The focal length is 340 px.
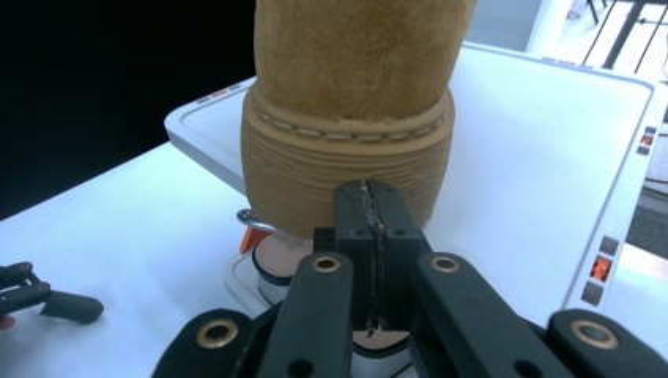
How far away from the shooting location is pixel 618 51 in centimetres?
121.9

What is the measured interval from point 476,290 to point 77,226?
455 mm

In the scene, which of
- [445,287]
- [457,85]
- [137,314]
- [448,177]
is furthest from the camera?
[137,314]

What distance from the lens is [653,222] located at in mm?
1232

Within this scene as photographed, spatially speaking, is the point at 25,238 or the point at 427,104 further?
the point at 25,238

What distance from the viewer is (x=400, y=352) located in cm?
22.7

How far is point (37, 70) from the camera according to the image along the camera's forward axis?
0.69m

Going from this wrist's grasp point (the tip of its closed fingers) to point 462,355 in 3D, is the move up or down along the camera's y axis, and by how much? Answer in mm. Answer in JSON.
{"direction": "down", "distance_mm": 19}

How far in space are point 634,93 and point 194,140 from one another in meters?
0.28

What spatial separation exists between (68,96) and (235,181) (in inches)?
31.54

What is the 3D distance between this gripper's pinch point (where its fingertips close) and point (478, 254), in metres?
0.05

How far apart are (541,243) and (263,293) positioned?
0.22 meters

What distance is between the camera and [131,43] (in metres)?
0.82

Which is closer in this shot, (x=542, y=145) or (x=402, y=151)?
(x=402, y=151)

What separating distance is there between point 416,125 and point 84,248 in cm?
39.9

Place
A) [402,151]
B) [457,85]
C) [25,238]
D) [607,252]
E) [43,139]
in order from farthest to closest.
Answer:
[43,139] > [25,238] > [457,85] > [607,252] > [402,151]

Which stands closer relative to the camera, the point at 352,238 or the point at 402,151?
the point at 352,238

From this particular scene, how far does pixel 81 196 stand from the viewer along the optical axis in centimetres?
42.8

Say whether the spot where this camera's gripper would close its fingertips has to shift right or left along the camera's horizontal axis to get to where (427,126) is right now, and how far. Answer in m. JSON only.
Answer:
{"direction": "right", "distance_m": 0.019}

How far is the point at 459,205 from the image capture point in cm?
14.7

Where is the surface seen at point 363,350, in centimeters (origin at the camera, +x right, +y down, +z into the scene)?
(1.9, 10.1, 21.3)

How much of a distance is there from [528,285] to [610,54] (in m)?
1.56

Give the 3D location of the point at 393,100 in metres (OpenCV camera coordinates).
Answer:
(0.020, -0.030, 0.115)

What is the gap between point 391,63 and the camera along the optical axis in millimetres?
108

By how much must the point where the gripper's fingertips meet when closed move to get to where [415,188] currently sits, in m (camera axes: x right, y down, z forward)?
(0.018, -0.007, 0.000)

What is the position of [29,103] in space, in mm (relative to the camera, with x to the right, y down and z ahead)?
(-617, -173, 690)

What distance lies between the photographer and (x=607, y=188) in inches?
5.95
